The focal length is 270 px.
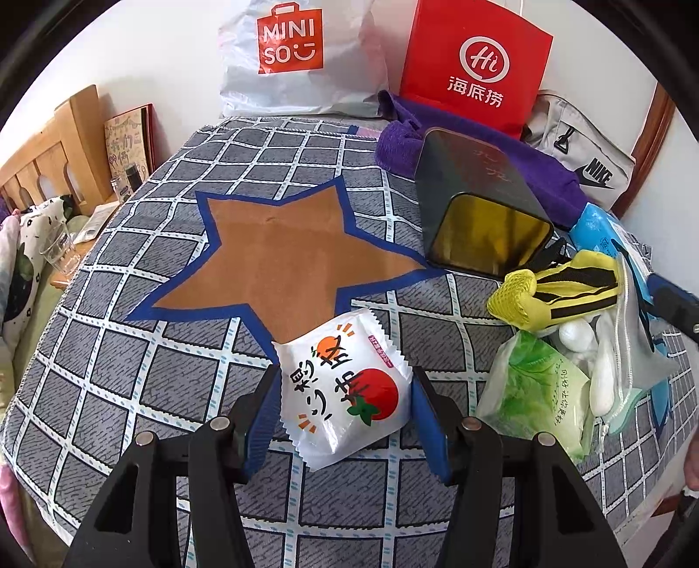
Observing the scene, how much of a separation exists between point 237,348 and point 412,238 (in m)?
0.136

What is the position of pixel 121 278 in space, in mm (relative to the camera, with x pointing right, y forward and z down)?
(-148, 131, -17)

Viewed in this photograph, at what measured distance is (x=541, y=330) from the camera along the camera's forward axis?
0.119 meters

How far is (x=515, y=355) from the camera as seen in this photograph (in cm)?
11.3

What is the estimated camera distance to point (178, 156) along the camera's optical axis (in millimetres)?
223

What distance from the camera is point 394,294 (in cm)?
15.6

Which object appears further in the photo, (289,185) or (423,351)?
(289,185)

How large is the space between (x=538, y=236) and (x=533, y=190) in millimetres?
136

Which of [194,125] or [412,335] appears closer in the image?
[412,335]

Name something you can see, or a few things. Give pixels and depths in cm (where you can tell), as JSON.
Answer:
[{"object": "checked bedspread", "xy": [131, 363], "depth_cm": 10.7}, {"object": "wooden headboard", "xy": [44, 153]}, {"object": "white snack packet", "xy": [343, 389], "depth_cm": 10.5}, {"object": "green tissue pack", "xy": [533, 393], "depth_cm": 10.3}, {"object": "dark green tin", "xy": [476, 214], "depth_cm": 13.7}]

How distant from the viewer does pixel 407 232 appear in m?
0.186

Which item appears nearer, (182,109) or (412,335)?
(412,335)

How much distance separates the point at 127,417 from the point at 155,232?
0.433 feet

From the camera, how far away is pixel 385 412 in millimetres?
103

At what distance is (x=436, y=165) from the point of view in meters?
0.163

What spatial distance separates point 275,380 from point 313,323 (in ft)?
0.139

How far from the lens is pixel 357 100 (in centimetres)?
29.2

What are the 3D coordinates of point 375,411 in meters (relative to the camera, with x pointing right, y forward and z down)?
(0.012, 0.102, 0.043)
